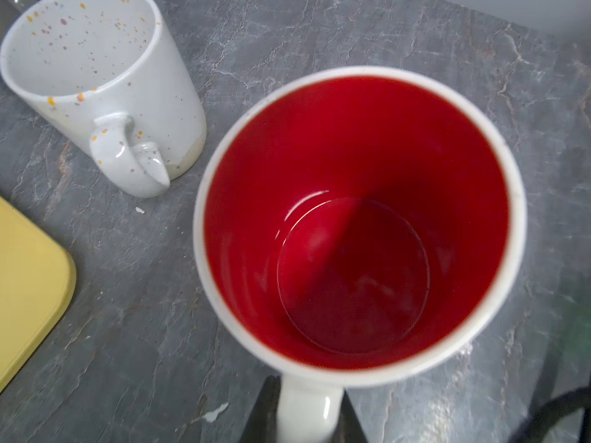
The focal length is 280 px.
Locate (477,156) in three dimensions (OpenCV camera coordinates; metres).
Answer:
(0.049, -0.016, 0.076)

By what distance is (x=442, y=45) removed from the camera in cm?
27.3

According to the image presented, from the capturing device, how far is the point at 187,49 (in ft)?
0.966

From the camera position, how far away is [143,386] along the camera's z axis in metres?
0.180

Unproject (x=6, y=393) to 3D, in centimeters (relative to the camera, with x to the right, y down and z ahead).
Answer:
(-18.6, 10.4, 18.5)

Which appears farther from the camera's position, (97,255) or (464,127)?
(97,255)

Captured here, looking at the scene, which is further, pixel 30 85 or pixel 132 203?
pixel 132 203

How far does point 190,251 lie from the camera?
0.697 feet

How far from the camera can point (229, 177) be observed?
0.088m

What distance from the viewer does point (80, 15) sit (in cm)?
19.0

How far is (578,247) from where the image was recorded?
0.628 feet

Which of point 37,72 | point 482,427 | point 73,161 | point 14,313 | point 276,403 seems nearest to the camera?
point 276,403

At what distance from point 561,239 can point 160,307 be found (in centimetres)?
28.7

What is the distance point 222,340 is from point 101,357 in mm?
81

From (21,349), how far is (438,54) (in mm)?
400

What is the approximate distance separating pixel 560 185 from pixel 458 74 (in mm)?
122

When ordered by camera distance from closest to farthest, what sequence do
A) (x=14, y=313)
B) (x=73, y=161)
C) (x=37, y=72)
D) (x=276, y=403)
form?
(x=276, y=403) < (x=37, y=72) < (x=14, y=313) < (x=73, y=161)

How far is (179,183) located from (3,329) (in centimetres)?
14.8

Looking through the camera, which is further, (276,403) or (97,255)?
(97,255)

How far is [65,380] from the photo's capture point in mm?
185

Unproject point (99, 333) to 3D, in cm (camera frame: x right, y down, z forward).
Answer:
(-13.3, 7.2, 19.5)

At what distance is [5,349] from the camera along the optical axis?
7.59 inches

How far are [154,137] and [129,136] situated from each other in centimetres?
2.5
